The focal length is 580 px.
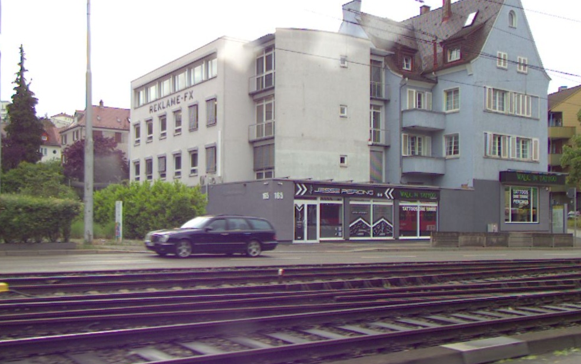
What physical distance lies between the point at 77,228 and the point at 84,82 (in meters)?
6.59

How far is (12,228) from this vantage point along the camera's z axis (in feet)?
59.9

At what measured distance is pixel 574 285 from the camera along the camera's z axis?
12.2 metres

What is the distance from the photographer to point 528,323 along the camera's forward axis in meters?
8.46

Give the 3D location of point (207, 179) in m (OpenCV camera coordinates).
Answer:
(-5.11, -0.16, 35.40)

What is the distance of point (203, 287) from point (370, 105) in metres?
33.7

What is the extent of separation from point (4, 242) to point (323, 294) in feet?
42.4

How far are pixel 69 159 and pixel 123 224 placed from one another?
47442 millimetres

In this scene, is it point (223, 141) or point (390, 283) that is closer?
point (390, 283)

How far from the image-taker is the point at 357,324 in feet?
26.5

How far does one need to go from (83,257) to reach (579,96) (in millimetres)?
65422

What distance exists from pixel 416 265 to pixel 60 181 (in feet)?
178

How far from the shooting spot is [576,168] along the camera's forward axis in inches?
2447

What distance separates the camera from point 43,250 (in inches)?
730

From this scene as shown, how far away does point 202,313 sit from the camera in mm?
7759

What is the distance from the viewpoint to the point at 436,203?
39.1 metres

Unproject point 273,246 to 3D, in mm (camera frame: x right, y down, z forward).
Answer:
(-679, 2265, 21241)

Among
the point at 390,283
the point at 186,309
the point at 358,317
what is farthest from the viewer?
the point at 390,283

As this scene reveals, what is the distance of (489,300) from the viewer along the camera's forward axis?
34.6ft

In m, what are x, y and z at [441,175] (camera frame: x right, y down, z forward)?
(10.35, -0.37, 43.12)

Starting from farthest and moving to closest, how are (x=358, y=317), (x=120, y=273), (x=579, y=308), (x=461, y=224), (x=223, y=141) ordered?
(x=461, y=224), (x=223, y=141), (x=120, y=273), (x=579, y=308), (x=358, y=317)

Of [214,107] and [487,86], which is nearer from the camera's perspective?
[214,107]

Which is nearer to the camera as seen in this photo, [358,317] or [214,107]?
[358,317]
